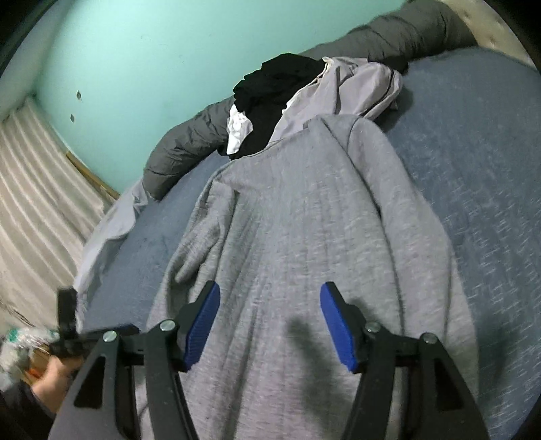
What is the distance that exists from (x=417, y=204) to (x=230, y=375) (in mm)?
215

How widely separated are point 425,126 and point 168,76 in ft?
4.236

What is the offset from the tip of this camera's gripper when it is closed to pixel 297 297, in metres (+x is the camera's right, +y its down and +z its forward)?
(0.022, 0.016, 0.035)

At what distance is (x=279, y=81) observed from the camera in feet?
1.504

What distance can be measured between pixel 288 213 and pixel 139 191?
135.1 cm

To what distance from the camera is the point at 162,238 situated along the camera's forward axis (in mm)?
576

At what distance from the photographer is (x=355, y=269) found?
0.478 feet

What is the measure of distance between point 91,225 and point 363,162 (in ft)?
6.575

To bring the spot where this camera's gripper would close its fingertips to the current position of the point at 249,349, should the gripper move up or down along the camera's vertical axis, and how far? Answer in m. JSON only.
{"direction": "down", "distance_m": 0.069}

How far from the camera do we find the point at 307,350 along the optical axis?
0.136 m

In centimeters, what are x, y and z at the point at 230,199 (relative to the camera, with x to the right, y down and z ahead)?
(-7.3, -6.4, 38.8)

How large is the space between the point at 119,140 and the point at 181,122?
24.61 inches

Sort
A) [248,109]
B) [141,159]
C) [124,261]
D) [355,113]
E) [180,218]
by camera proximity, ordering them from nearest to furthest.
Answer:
[355,113], [248,109], [180,218], [124,261], [141,159]

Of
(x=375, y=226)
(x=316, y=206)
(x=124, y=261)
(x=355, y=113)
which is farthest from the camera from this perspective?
(x=124, y=261)

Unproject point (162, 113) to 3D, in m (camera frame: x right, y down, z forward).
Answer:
(-0.685, -0.768, 1.050)

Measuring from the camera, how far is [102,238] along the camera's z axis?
0.962 meters

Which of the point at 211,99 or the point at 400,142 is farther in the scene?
the point at 211,99

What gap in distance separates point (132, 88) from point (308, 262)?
1.526 meters

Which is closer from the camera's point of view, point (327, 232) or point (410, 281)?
point (410, 281)

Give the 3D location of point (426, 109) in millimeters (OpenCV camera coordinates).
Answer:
(291, -229, 253)

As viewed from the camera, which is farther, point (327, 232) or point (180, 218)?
point (180, 218)

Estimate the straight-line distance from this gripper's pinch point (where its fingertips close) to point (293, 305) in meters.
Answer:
0.045

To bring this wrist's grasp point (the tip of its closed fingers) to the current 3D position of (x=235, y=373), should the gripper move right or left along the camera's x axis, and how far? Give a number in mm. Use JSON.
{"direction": "left", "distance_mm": 31}

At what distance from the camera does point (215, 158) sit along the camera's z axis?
0.775 meters

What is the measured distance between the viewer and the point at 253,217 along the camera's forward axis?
0.319 metres

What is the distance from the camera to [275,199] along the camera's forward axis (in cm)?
29.9

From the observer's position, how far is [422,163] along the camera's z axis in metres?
0.206
